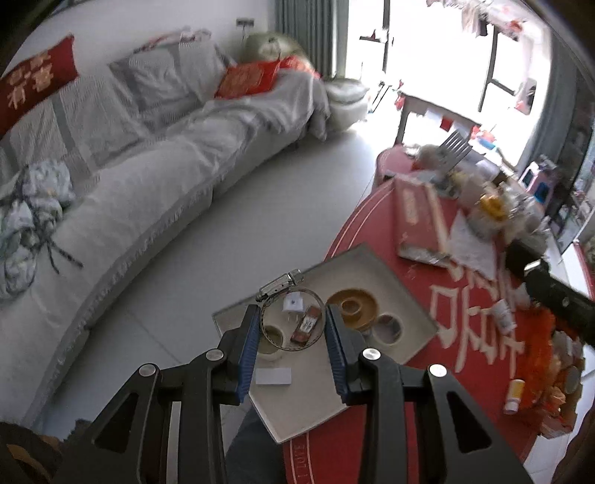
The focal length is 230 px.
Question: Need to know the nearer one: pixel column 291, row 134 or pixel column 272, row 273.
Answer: pixel column 272, row 273

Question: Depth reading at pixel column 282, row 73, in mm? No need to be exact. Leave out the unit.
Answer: 1112

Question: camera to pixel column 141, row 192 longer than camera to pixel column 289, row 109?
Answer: No

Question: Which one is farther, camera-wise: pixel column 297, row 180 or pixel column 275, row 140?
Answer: pixel column 297, row 180

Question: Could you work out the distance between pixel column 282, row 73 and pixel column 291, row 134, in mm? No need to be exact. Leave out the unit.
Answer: 441

